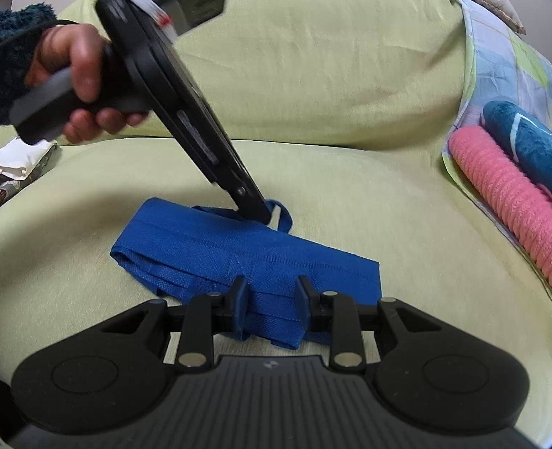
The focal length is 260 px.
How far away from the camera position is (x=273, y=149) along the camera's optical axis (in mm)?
456

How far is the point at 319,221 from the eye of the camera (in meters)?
0.26

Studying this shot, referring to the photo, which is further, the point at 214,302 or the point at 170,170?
the point at 170,170

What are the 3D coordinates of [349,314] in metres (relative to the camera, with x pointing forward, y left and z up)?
(0.082, -0.025, -0.030)

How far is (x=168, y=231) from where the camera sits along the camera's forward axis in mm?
175

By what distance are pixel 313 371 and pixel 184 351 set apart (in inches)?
1.29

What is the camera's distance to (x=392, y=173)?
0.41 metres

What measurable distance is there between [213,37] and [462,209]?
0.53m

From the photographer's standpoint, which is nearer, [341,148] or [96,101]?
[96,101]

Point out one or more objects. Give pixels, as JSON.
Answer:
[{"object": "fuzzy dark teal sleeve", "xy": [9, 48]}]

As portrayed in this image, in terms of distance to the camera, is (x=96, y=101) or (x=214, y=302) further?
(x=96, y=101)

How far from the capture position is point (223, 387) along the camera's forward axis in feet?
0.15

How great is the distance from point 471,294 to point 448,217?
0.15 meters

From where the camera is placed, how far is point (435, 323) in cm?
6.6

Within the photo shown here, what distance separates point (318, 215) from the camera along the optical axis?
27.4 centimetres

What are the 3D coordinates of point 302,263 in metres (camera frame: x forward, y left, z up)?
(0.159, -0.016, -0.023)

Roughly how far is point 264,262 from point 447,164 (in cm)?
47.3

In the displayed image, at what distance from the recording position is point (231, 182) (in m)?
0.14
